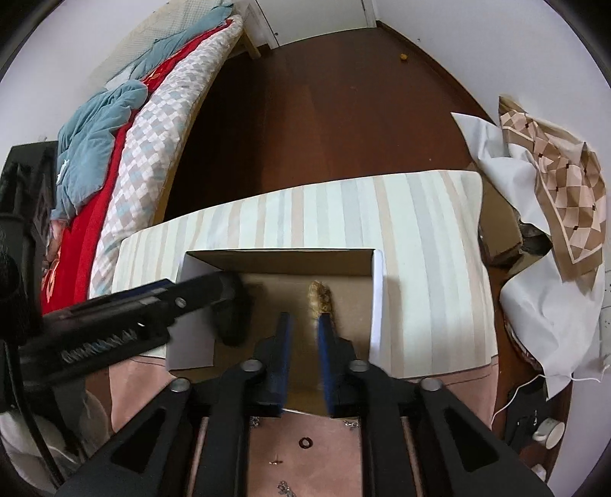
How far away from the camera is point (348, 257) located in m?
0.177

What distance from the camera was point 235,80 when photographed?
1.306 meters

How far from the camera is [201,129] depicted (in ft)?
3.848

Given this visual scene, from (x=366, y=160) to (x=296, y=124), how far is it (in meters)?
0.393

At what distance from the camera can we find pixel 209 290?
0.626 feet

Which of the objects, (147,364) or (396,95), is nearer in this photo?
(147,364)

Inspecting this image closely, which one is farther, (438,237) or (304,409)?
(438,237)

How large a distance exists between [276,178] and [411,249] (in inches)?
29.51

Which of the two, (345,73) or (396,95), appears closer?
(396,95)

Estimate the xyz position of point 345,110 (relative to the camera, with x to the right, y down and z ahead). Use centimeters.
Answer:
(18.4, -66.5, 89.0)

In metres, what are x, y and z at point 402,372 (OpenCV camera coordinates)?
(0.090, 0.103, 0.184)

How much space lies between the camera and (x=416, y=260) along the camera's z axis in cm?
21.1

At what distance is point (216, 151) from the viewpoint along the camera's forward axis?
1.041 meters

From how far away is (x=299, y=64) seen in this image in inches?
45.28

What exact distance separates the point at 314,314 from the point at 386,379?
0.512ft

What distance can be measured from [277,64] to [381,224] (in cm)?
170.5

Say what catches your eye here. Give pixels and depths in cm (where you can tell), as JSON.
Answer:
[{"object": "tan beaded bracelet", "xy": [321, 298]}, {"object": "small dark ring", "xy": [306, 442]}, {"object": "open cardboard box", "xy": [376, 291], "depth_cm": 14.7}, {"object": "bed", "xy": [115, 126]}]

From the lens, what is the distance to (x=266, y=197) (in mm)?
284
